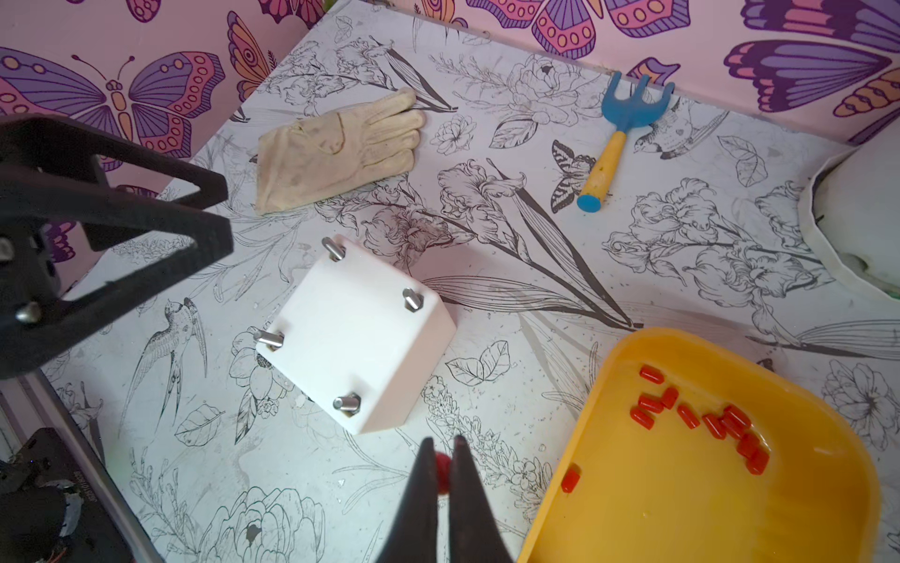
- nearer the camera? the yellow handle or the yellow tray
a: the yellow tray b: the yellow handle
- a: the yellow tray
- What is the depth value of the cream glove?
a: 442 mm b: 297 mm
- a: 442 mm
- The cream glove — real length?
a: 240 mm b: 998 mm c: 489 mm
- a: 240 mm
